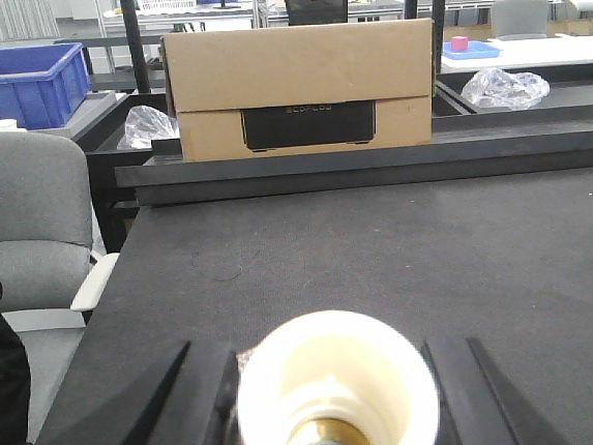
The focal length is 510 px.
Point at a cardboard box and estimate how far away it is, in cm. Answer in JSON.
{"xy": [299, 89], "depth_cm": 90.1}
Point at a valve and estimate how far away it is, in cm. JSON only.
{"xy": [337, 403], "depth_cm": 10.9}
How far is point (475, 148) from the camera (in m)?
0.971
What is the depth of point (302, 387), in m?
0.107
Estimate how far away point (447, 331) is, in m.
0.610
